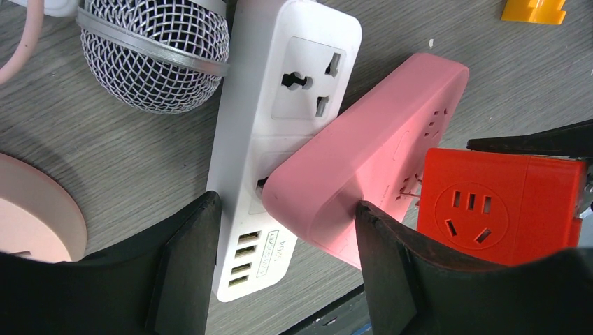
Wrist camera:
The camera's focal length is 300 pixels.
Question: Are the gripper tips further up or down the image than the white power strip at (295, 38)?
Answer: down

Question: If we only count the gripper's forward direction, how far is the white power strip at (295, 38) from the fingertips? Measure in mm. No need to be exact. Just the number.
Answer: 30

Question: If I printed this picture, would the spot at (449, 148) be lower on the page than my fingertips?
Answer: no

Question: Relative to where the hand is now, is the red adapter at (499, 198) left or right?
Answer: right

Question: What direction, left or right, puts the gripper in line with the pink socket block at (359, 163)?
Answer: right

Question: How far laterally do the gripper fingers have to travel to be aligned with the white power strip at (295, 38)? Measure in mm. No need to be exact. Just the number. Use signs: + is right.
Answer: 3

